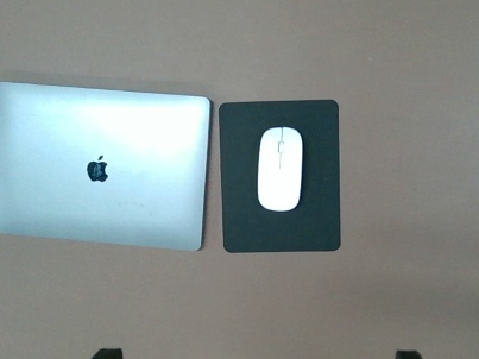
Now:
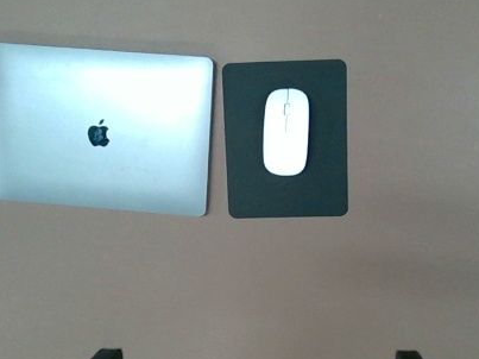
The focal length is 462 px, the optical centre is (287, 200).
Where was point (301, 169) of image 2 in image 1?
[294, 204]
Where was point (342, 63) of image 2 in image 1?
[335, 103]
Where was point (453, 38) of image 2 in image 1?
[440, 80]
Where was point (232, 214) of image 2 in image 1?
[227, 248]
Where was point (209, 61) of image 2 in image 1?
[206, 100]
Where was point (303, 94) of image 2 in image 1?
[297, 132]
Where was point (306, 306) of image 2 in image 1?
[299, 340]
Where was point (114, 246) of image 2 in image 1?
[110, 280]
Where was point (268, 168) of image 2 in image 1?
[262, 203]
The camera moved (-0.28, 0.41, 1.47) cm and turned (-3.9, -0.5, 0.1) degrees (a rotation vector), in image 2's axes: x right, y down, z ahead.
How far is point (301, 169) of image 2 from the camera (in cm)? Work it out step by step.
Same point in image 1: (294, 204)
Lens distortion: small
Without the rotation = (294, 204) rotated by (3.9, 0.5, -0.1) degrees = (298, 173)
Parallax in y = 173 - 169 = 4 px, too small to triangulate
Estimated depth ≈ 61.9 cm
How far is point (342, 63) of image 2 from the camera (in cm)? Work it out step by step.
Same point in image 1: (335, 103)
Lens distortion: small
Without the rotation = (335, 103) rotated by (3.9, 0.5, -0.1) degrees = (340, 69)
Parallax in y = 69 - 63 = 6 px, too small to triangulate
Estimated depth ≈ 60.5 cm
